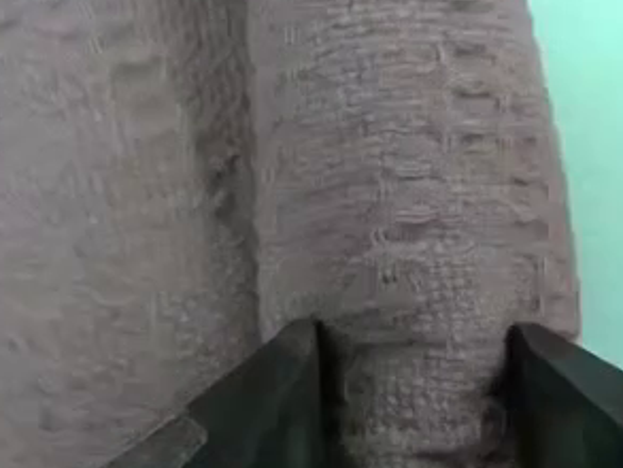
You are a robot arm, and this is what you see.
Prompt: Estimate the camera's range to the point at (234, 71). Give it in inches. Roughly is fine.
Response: 5 inches

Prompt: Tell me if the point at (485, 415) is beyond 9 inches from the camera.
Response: no

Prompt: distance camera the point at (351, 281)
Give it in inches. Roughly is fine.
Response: 4 inches

